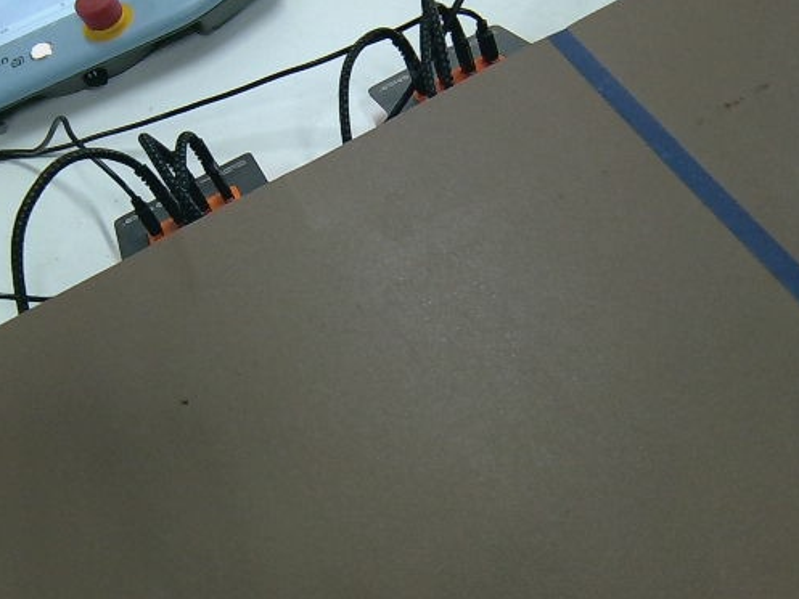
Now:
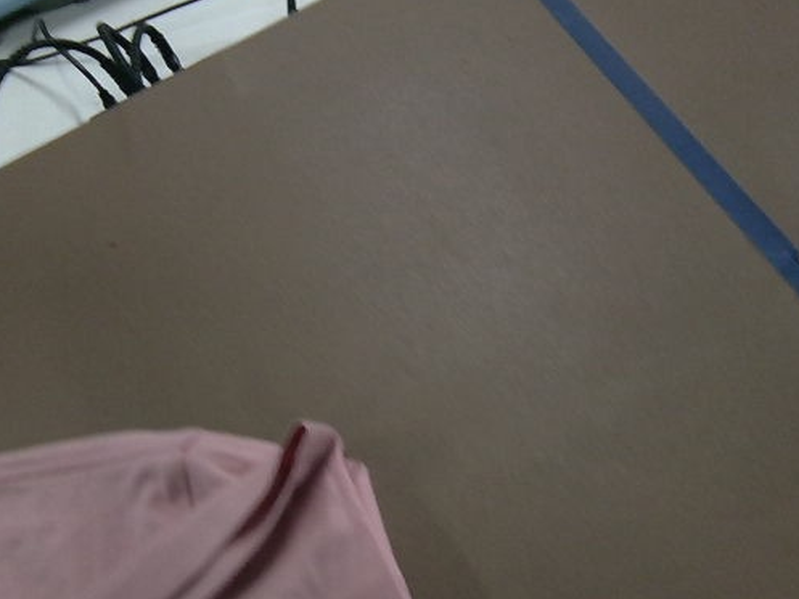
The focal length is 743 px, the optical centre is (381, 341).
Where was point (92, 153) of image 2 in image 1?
[151, 292]
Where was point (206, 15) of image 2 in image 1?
[234, 106]
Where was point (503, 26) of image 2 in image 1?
[602, 157]
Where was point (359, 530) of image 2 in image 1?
out of view
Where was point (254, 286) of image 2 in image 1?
[356, 458]
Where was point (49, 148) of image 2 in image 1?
[99, 285]
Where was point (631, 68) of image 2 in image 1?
[749, 210]
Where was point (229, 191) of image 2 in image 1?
[314, 342]
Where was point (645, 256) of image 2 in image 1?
[798, 431]
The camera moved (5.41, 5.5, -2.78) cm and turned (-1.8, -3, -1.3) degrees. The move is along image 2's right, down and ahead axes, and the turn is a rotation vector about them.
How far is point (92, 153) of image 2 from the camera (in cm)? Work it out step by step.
In image 1: (151, 292)
Lens distortion: small
Without the rotation = (151, 292) rotated by (1.8, 3, 1.3) degrees = (194, 265)
Disparity in y = 265 − 153 = 112 px
Pixels from centre = 265 − 341 = -76 px
Depth = (focal length × move down − pixels from centre × move ahead) ÷ disparity = (743 × 5.5 − (-76) × (-2.78)) ÷ 112 = (4086.5 − 211.28) ÷ 112 = 3875.22 ÷ 112 = 34.6 cm
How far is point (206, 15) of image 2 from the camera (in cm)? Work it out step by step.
In image 1: (234, 106)
Lens distortion: small
Without the rotation = (234, 106) rotated by (1.8, 3, 1.3) degrees = (278, 79)
Disparity in x = 278 − 206 = 72 px
Pixels from centre = 278 − 381 = -103 px
Depth = (focal length × move right − pixels from centre × move ahead) ÷ disparity = (743 × 5.41 − (-103) × (-2.78)) ÷ 72 = (4019.63 − 286.34) ÷ 72 = 3733.29 ÷ 72 = 51.9 cm
